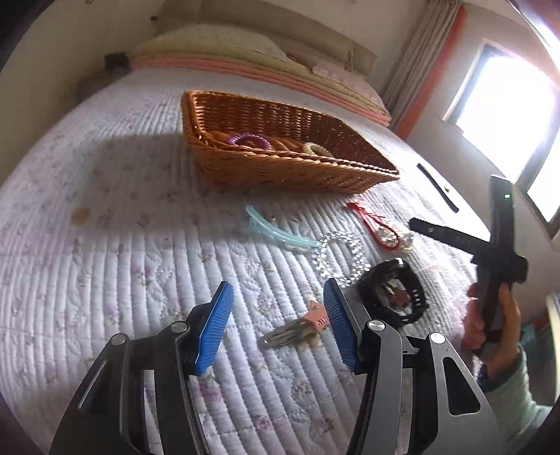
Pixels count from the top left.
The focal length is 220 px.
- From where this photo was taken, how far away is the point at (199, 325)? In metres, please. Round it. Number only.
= 0.08
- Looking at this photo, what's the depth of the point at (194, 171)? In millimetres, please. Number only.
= 215
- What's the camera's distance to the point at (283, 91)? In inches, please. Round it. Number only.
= 33
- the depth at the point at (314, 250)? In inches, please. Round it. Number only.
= 8
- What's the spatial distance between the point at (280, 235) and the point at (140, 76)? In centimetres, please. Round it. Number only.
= 82
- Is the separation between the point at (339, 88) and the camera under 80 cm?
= No.
